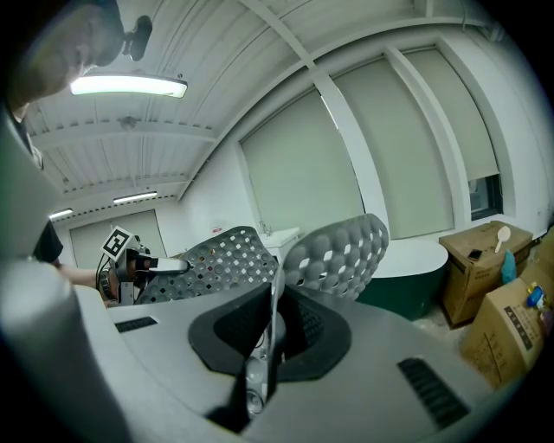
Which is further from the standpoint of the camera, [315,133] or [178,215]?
[178,215]

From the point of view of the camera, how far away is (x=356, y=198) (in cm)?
134.8

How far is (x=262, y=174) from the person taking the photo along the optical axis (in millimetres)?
2059

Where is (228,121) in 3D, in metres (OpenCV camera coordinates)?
(-0.792, -1.609, 1.780)

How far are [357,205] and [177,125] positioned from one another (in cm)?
281.9

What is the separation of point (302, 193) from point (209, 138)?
190.6cm

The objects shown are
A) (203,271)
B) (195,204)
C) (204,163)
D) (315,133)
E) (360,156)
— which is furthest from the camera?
(195,204)

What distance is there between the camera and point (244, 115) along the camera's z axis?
182.1 cm

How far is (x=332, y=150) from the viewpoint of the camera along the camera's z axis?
54.21 inches

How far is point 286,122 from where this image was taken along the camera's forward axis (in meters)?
1.619

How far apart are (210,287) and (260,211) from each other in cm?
203.1

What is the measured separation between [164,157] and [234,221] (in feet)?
6.918

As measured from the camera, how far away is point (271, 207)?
6.838 feet

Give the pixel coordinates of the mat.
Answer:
[337, 246]

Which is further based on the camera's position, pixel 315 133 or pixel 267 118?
pixel 267 118

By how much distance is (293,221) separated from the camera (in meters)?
1.899

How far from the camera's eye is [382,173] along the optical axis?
112.3 cm

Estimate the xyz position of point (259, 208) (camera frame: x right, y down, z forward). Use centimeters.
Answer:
(-31.3, -20.1, 224.3)
